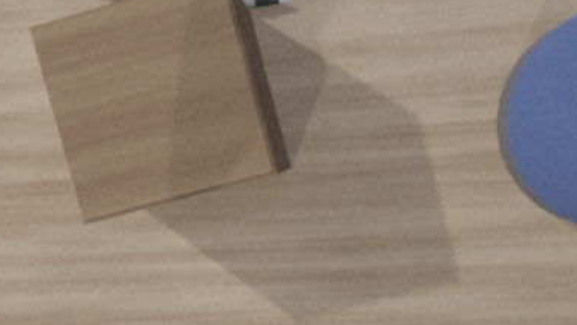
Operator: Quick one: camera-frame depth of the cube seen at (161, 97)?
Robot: ~17.4 centimetres
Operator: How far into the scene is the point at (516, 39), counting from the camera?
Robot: ~21.9 centimetres
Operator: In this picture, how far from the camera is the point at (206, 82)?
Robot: ~17.3 centimetres
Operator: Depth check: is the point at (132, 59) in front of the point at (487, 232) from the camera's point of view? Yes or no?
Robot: yes
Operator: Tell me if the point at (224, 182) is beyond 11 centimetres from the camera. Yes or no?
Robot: yes
